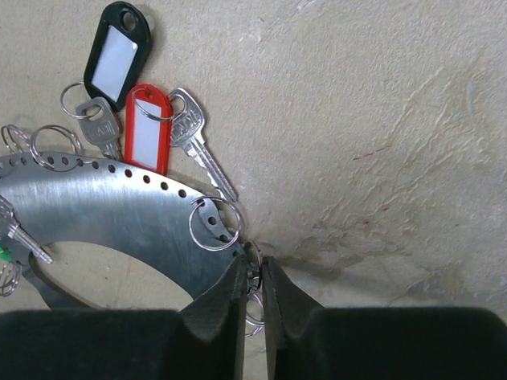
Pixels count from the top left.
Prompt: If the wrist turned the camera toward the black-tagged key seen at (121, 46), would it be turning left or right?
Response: left

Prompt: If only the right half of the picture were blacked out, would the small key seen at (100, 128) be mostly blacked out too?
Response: no

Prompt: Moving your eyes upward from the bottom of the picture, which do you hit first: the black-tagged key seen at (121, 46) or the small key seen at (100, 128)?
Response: the small key

